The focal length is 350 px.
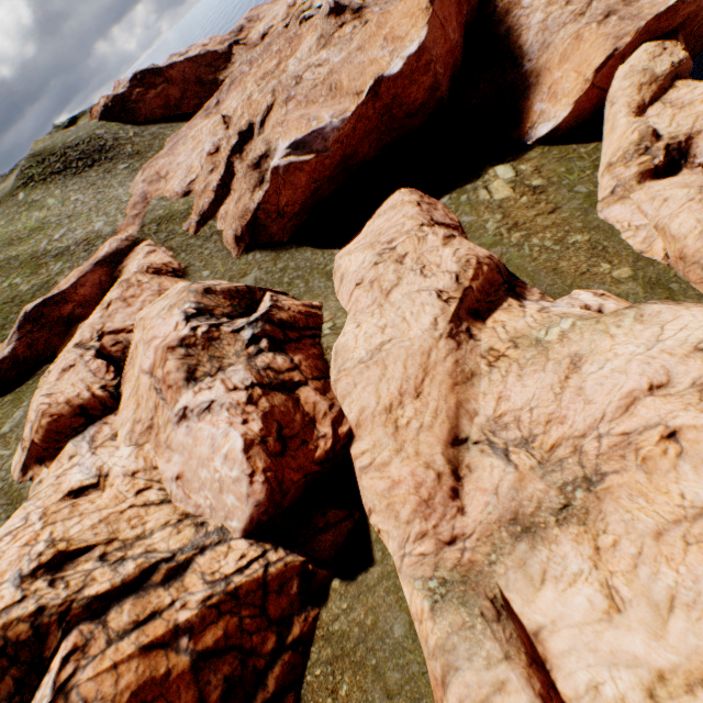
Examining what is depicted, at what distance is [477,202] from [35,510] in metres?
32.2

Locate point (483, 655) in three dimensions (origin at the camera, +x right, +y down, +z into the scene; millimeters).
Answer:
(4054, 9302, 10766)

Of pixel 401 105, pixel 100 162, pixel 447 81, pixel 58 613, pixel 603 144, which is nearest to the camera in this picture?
pixel 58 613

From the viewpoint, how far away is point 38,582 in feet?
40.3

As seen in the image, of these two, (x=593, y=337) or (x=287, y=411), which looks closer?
(x=593, y=337)

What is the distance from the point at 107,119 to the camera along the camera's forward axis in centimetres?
5612

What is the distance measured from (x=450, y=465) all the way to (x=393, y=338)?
682 cm

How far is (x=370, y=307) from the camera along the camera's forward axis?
20875 mm

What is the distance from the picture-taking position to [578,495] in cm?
1228

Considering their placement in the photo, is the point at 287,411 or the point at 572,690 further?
the point at 287,411

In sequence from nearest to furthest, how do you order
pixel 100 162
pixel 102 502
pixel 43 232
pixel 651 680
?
pixel 651 680, pixel 102 502, pixel 43 232, pixel 100 162

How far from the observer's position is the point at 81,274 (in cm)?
3048

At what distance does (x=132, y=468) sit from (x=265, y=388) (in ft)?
27.1

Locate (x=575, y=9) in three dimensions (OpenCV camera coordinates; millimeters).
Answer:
(19356, -29629, 30438)

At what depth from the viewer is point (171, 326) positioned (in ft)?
62.9

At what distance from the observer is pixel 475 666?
10.8m

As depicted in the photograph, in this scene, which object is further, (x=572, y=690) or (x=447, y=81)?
(x=447, y=81)

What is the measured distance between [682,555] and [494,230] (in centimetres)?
2074

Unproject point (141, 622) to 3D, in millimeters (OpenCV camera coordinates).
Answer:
(-7149, 9202, 11945)

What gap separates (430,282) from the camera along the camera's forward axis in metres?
19.2

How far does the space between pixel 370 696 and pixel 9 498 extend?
22034 mm

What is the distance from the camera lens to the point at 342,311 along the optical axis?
23.2m

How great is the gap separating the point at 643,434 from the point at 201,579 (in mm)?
16383
